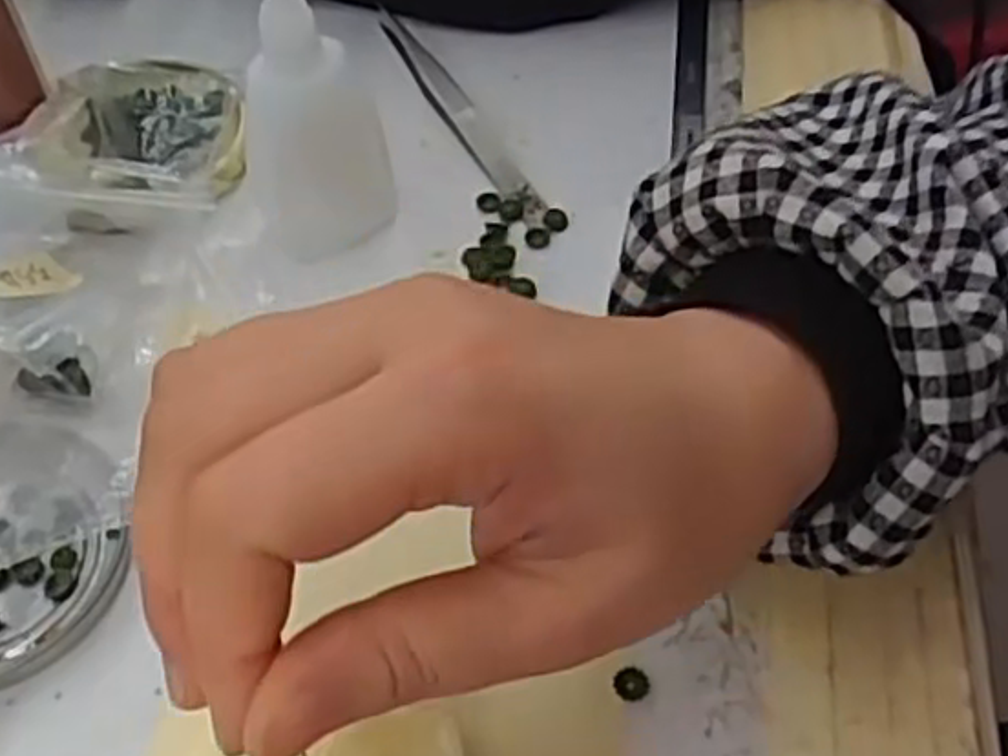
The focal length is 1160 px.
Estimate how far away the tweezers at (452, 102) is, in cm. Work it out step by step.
Opposite edges: (384, 12), (536, 216)
Physical size parallel to the image plane ≈ 9.1 cm
Apparent size = √((536 - 384)² + (216 - 12)²) = 254 px
Depth = focal length · physical size / apparent size = 1160 · 9.1 / 254 = 41.6 cm
